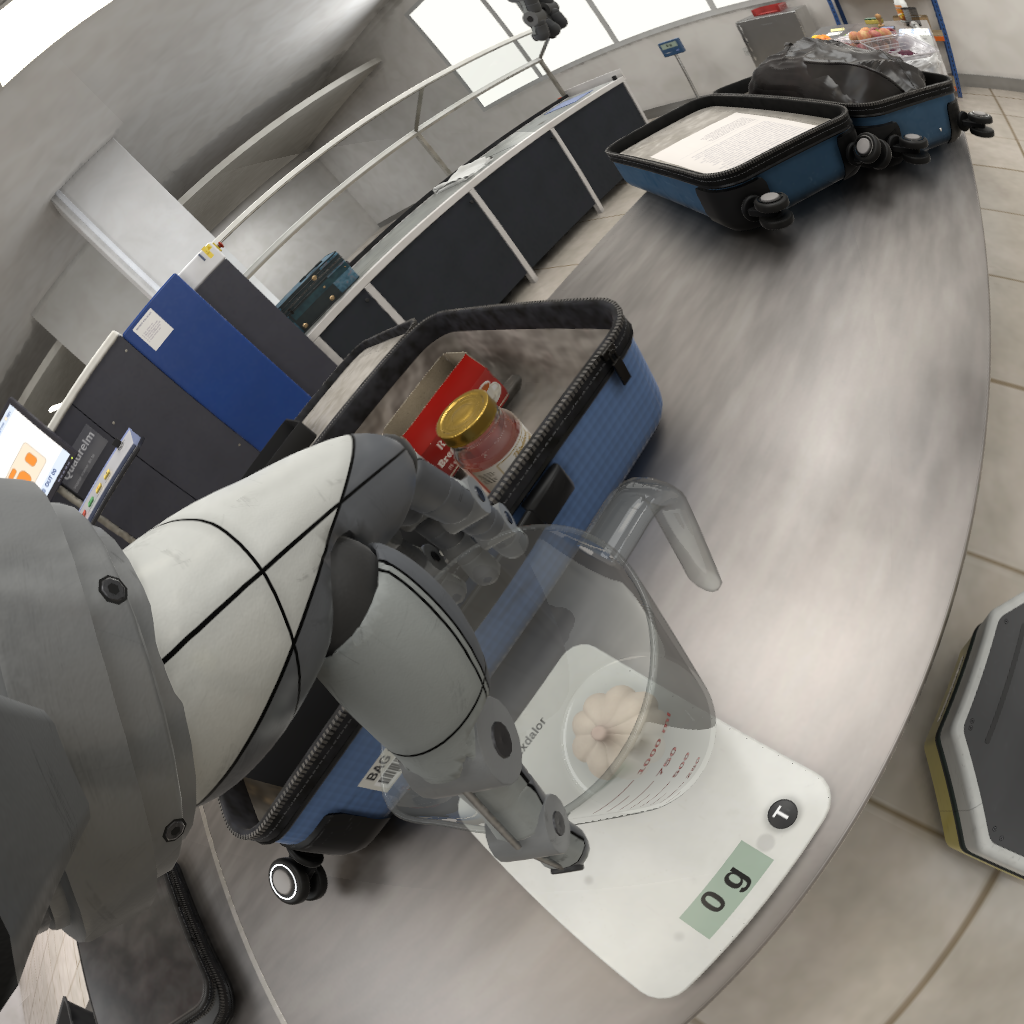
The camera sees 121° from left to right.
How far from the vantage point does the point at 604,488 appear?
0.394 meters

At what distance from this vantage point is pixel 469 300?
2.507 meters

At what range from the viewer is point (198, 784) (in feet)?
0.166

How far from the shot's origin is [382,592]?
0.274 feet

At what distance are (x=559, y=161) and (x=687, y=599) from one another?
10.587 feet

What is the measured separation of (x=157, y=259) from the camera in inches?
114.49

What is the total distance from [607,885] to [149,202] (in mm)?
4860

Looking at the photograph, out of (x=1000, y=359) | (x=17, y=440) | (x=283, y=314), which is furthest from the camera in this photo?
(x=283, y=314)

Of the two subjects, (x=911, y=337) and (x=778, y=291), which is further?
(x=778, y=291)

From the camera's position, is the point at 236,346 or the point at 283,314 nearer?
the point at 236,346

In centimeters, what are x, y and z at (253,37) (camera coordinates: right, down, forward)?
(-245.9, -451.3, 251.5)

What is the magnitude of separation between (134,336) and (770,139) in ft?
6.898

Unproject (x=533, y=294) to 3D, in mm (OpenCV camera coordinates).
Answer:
(127, -1280, 2655)

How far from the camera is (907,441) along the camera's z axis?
287 mm

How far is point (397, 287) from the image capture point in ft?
7.312

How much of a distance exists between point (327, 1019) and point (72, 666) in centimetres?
53.2

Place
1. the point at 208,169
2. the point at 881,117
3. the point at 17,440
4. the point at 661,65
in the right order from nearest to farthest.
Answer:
1. the point at 881,117
2. the point at 17,440
3. the point at 661,65
4. the point at 208,169

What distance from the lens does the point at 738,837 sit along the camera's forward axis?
0.212m

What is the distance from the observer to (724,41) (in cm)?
267.9

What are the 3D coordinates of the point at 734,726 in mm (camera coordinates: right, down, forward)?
(143, 138, 268)

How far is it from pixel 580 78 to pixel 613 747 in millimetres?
6365

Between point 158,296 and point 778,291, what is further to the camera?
point 158,296

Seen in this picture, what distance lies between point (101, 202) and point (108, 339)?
2821 mm
